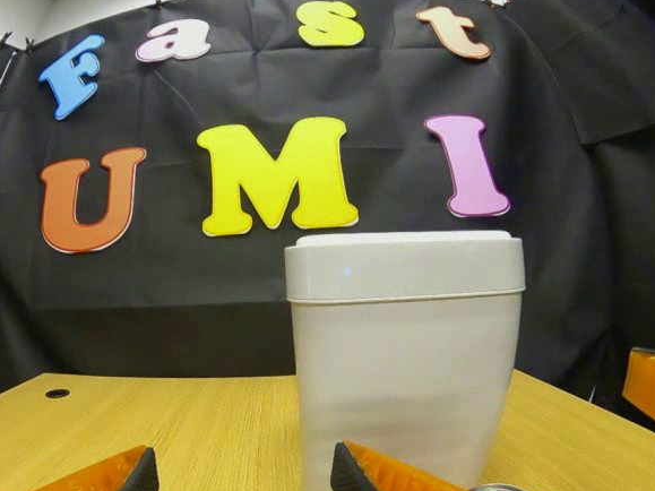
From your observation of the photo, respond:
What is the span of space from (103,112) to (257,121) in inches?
15.59

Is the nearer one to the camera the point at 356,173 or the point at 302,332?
the point at 302,332

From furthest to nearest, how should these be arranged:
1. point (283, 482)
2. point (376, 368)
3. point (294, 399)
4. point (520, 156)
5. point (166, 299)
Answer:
point (520, 156), point (166, 299), point (294, 399), point (283, 482), point (376, 368)

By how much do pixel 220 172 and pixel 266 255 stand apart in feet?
0.77

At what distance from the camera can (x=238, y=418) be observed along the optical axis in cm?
48.2

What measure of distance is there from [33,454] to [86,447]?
0.08m

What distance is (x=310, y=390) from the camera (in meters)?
0.24

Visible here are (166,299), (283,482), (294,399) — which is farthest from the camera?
(166,299)

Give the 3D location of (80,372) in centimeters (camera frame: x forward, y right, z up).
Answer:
(63.3, -55.5, -31.5)

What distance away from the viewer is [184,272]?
2.351ft

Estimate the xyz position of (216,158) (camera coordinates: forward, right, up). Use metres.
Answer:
(0.770, -0.237, 0.228)

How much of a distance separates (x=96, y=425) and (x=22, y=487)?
19.9 centimetres

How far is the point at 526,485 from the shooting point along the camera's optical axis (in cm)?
26.7

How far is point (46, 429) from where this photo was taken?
0.35m

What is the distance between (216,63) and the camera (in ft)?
2.68

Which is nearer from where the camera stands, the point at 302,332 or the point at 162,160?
the point at 302,332

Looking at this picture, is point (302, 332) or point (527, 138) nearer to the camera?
point (302, 332)

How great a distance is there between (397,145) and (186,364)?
740 millimetres

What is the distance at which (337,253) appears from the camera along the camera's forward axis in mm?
233

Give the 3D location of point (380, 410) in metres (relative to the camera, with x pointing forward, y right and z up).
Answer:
(0.231, 0.043, -0.129)

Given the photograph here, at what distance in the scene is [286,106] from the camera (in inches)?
32.35

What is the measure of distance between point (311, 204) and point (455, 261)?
574 mm

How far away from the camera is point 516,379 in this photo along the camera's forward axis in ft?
2.04
